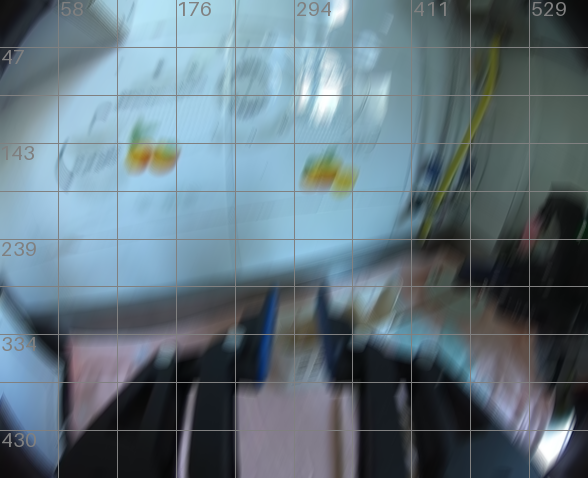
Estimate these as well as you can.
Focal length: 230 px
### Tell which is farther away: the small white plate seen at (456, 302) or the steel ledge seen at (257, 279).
small white plate

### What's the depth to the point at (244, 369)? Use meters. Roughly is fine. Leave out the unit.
0.06

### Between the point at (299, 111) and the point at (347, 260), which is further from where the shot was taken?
point at (347, 260)

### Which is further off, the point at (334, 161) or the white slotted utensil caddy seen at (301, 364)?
point at (334, 161)

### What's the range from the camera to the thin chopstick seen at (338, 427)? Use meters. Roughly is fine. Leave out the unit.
0.24

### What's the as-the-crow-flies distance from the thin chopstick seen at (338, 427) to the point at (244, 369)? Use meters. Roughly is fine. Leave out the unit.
0.31

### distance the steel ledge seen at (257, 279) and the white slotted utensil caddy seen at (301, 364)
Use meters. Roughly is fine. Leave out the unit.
0.15

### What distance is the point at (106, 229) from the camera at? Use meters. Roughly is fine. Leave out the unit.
0.22

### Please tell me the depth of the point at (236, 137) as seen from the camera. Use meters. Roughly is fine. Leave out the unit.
0.24

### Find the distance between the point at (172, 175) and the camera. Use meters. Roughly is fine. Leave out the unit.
0.23

